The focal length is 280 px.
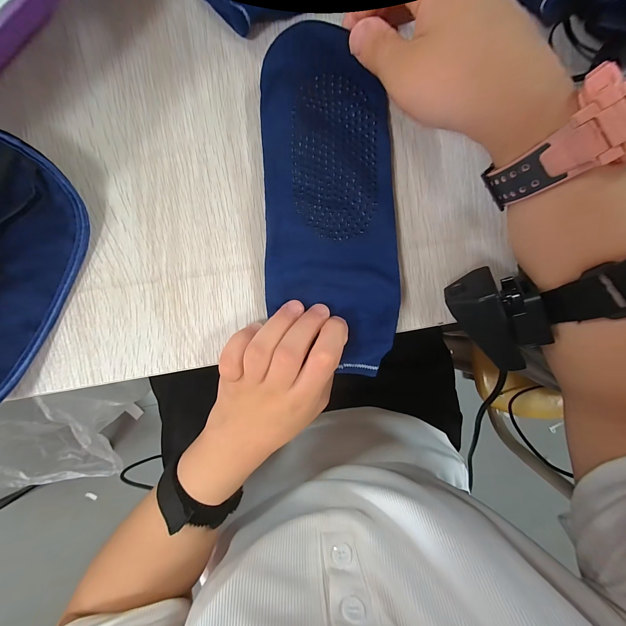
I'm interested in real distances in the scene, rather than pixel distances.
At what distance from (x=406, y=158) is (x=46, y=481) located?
65.2 cm

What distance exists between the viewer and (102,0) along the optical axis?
17.0cm

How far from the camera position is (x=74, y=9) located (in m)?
0.168

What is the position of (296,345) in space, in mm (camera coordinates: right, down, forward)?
(-10, 19, 162)

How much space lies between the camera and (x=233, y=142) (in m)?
0.182

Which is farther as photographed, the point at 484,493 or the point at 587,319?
the point at 484,493

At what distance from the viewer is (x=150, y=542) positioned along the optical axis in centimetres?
21.5

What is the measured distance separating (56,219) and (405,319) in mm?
227

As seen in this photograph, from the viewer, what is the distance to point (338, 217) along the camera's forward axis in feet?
0.602

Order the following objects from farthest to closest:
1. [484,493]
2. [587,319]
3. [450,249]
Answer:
[484,493], [450,249], [587,319]

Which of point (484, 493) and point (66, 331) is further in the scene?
point (484, 493)

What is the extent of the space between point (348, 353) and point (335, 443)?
0.165 meters

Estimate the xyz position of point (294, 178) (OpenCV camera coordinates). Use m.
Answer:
(-0.012, -0.088, 0.181)

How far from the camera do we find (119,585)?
210 millimetres

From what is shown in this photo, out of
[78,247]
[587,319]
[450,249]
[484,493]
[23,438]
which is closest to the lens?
[587,319]

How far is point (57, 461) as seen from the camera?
46.8 centimetres

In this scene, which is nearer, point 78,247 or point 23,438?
point 78,247

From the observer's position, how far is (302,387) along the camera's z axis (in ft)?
0.555

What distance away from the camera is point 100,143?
0.563ft

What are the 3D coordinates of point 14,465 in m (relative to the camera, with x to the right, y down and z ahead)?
(-0.457, 0.234, 0.425)

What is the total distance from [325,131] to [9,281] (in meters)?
0.210

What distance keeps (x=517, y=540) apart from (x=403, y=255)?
20.1cm

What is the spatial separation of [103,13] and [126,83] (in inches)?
1.69
